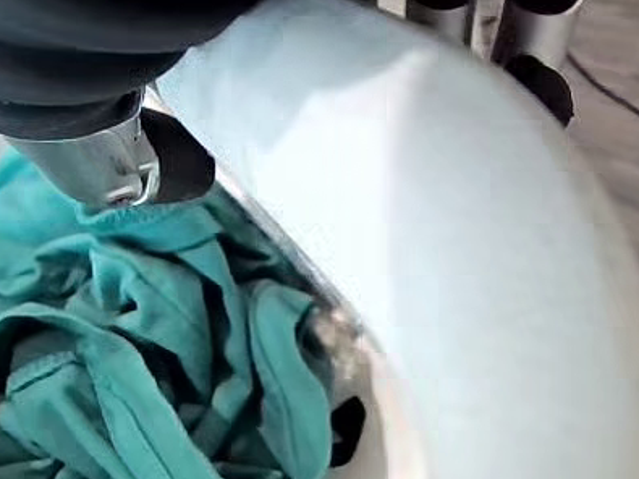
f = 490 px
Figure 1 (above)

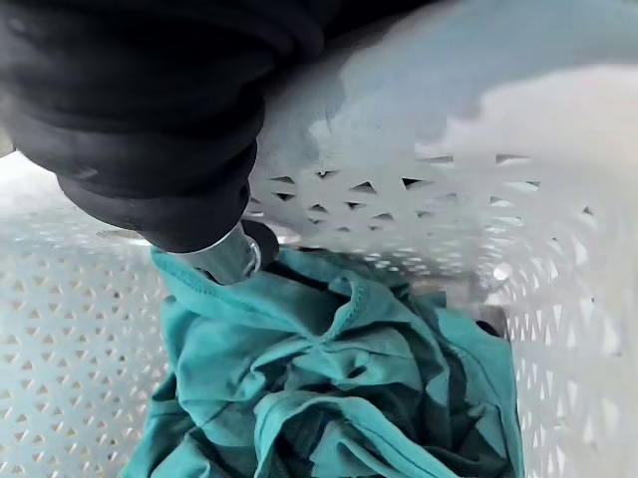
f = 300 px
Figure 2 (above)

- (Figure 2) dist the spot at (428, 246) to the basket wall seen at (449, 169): 0.06 meters
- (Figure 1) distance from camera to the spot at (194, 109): 0.07 meters
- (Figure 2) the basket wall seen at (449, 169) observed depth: 0.07 meters
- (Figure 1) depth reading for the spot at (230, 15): 0.06 meters
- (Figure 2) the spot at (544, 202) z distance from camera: 0.08 meters
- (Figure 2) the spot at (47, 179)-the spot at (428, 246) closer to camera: the spot at (47, 179)
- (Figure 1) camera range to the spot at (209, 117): 0.07 meters
